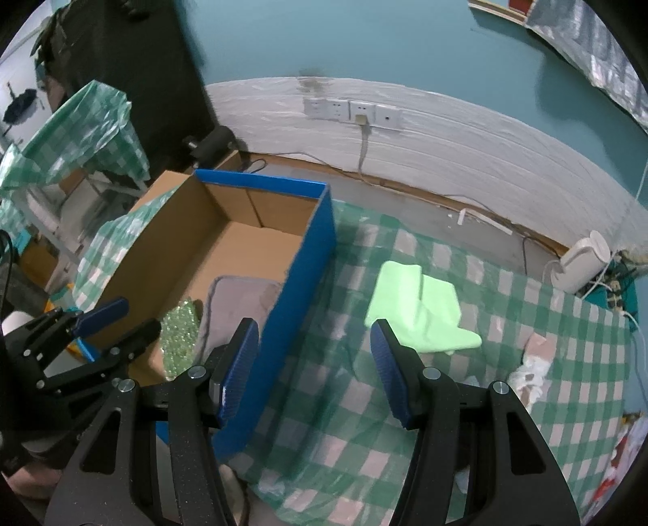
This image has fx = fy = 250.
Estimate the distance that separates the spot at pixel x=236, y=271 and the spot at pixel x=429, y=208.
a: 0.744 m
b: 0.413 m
a

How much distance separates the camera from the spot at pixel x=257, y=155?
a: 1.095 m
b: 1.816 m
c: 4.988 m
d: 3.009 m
a

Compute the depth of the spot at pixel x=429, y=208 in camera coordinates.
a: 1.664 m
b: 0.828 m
b

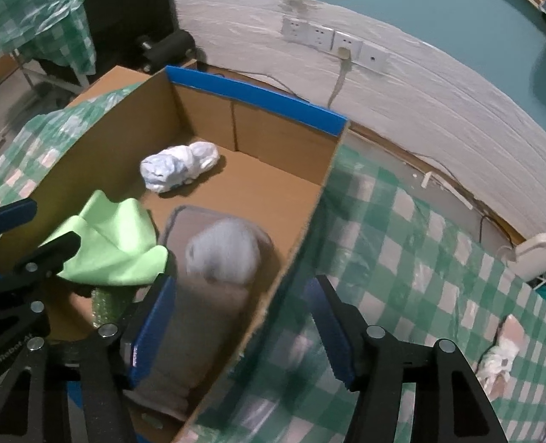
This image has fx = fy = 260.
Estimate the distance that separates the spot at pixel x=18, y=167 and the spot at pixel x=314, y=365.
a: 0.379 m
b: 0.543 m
b

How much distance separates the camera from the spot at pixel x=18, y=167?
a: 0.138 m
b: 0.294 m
b

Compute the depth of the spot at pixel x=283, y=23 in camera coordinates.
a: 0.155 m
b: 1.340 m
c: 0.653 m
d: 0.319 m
c

